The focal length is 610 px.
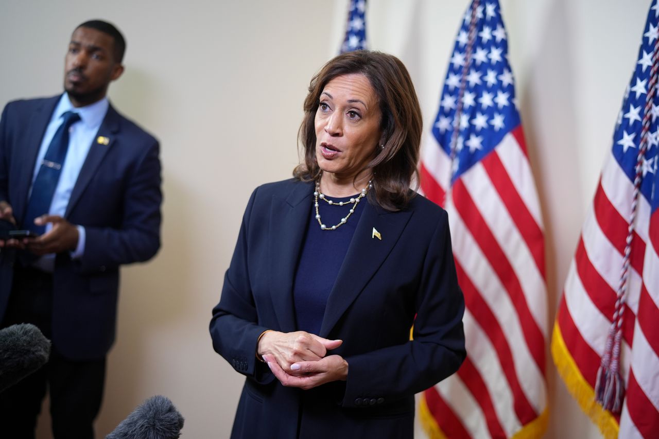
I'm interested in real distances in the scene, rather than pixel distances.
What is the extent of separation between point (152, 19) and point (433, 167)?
1.68m

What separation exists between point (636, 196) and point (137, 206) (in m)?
1.95

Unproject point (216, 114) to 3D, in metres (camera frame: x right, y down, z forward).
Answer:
(-0.62, -0.57, 3.33)

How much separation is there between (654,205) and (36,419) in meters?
2.56

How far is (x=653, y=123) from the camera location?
1.91 meters

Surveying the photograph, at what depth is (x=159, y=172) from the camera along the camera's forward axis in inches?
109

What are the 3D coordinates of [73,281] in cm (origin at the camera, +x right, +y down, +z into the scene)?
(-104, 25, 249)

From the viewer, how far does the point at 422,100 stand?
308cm

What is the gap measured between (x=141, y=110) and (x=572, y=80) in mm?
2098

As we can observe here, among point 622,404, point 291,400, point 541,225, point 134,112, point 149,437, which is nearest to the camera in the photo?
point 149,437

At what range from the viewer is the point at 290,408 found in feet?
4.87

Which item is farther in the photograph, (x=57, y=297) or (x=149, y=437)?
(x=57, y=297)

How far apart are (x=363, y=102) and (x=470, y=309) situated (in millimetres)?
1165

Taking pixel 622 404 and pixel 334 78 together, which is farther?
pixel 622 404

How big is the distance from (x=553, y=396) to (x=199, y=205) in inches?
79.4

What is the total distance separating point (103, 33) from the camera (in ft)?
8.74

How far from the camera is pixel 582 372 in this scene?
2.05 meters

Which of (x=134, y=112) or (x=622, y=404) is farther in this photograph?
(x=134, y=112)

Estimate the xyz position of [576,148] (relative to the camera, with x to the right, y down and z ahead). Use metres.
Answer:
(0.94, -0.27, 2.31)

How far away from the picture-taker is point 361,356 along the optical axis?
1.44 m

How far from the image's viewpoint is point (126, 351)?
3316mm

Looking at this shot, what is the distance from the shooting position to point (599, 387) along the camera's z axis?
200cm

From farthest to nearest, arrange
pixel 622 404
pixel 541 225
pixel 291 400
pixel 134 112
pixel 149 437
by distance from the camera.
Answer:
1. pixel 134 112
2. pixel 541 225
3. pixel 622 404
4. pixel 291 400
5. pixel 149 437
